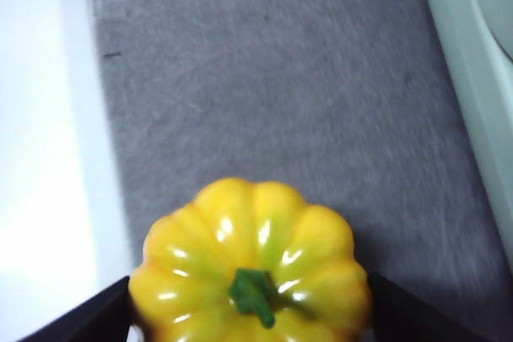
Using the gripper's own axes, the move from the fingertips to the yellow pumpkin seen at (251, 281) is 0.001 m left, 0.018 m up and 0.024 m back.
